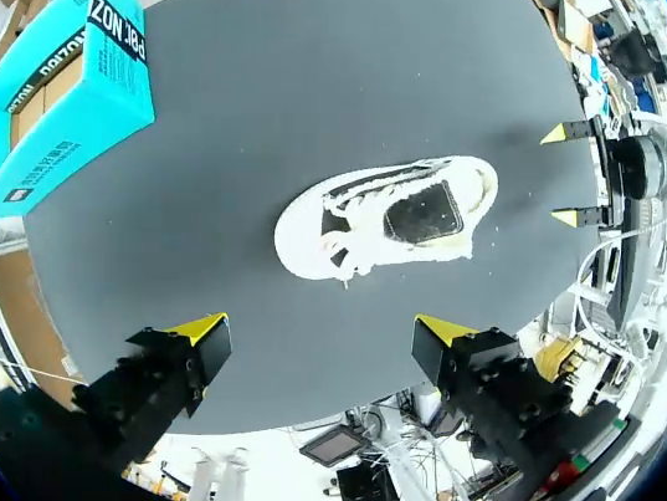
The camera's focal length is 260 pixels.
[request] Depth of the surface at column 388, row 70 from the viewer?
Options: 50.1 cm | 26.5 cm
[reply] 26.5 cm
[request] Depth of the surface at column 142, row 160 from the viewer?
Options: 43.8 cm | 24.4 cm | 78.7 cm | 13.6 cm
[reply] 24.4 cm
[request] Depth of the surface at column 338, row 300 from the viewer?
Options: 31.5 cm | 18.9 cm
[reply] 31.5 cm
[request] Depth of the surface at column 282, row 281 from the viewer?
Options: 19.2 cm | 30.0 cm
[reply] 30.0 cm
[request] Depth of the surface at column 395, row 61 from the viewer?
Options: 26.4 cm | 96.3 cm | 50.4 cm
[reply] 26.4 cm
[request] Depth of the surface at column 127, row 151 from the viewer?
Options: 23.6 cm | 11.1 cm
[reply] 23.6 cm
